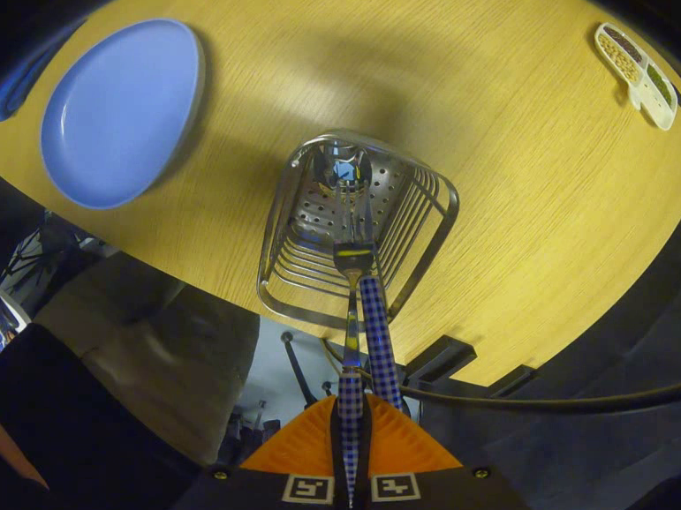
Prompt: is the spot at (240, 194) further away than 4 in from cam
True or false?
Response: True.

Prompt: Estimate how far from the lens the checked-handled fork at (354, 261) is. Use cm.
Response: 17.4 cm.

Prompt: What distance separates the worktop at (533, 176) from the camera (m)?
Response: 0.197 m.

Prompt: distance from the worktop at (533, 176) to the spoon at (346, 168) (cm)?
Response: 15.5 cm.

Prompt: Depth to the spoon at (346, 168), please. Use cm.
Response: 20.1 cm.

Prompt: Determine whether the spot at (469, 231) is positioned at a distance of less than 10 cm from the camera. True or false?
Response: False.

